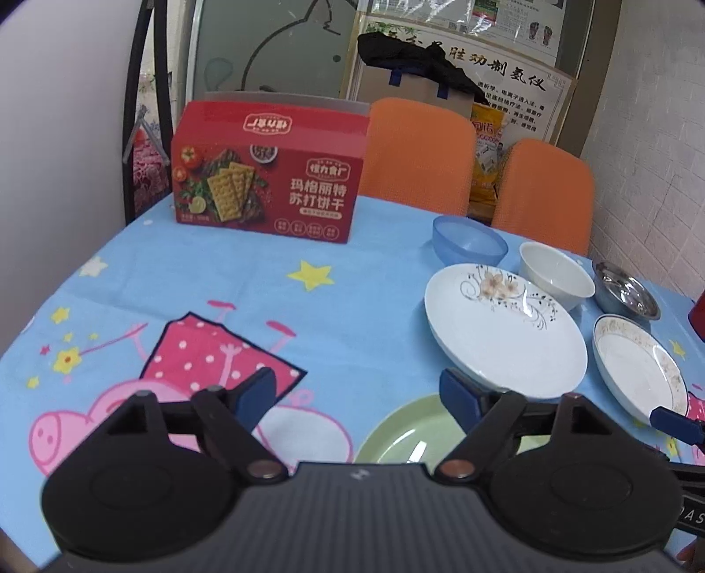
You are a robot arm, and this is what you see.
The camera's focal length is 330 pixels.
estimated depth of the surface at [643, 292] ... 385 mm.
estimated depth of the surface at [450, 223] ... 417 mm.
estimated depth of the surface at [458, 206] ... 848 mm.
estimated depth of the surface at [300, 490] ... 53 mm.
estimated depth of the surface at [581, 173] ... 840 mm.
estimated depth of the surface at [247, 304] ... 277 mm.
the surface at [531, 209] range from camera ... 882 mm.
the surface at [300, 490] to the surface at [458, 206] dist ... 884 mm.
